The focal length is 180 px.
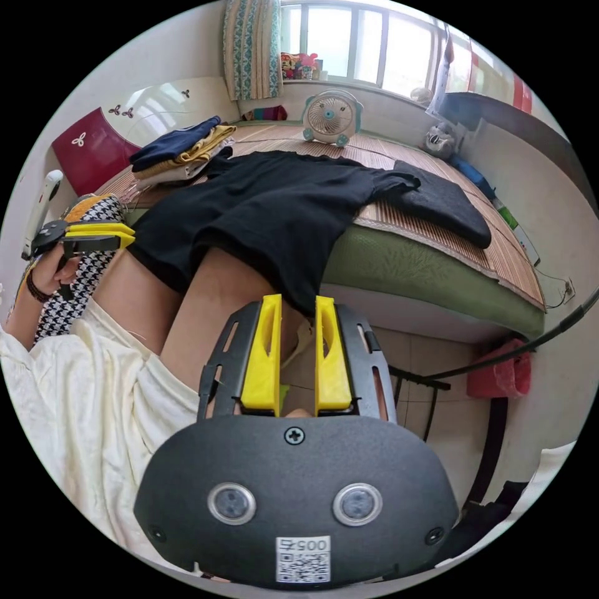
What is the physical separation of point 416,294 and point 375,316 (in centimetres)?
33.2

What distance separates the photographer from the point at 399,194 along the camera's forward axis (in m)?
0.374

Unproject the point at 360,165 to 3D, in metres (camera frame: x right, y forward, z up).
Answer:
(0.230, 0.528, 0.531)

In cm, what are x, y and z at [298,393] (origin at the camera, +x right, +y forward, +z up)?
(-1.3, 71.3, -40.1)

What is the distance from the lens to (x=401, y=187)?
0.380m

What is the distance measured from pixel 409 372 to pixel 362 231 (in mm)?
745

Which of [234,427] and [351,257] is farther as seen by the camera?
[351,257]

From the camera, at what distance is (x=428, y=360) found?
2.524 ft

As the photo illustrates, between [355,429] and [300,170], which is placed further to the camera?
[300,170]

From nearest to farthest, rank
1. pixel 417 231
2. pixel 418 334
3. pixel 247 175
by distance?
1. pixel 417 231
2. pixel 247 175
3. pixel 418 334

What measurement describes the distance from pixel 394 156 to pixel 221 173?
0.965m

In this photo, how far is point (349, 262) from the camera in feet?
1.391

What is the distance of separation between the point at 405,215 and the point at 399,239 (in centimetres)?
11.5

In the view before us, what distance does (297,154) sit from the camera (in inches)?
21.53

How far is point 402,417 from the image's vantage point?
0.641m

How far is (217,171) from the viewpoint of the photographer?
491 mm

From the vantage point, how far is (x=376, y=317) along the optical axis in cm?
75.7

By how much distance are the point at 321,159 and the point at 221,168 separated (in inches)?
14.99

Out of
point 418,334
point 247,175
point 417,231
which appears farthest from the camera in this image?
point 418,334

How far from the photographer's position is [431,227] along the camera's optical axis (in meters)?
0.393

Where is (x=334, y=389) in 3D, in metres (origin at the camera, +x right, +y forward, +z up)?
(0.013, 0.065, -0.035)

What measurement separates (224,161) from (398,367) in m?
1.203

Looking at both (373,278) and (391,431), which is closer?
(391,431)
